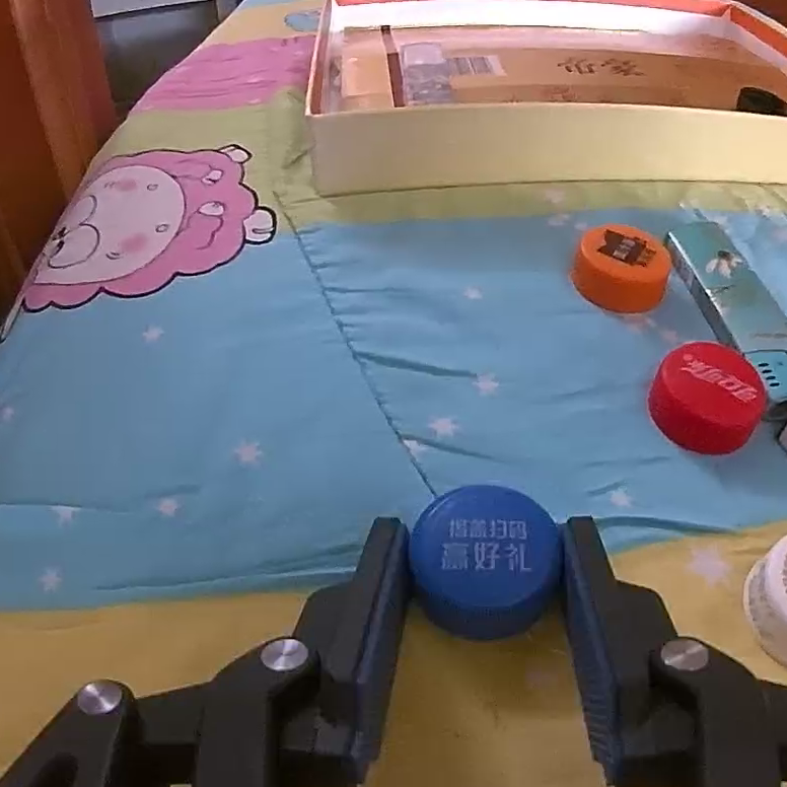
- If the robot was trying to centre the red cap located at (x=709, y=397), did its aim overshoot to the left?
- yes
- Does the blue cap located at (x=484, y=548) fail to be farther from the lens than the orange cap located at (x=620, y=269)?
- yes
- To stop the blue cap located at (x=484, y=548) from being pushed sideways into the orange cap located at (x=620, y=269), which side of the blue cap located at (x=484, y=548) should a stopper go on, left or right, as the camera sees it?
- right
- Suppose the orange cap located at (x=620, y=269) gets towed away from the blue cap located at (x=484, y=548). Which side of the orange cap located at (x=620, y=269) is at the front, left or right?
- right
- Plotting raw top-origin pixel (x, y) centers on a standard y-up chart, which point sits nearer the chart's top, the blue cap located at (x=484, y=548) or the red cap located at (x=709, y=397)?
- the blue cap
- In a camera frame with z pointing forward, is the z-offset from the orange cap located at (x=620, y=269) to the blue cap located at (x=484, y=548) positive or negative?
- negative
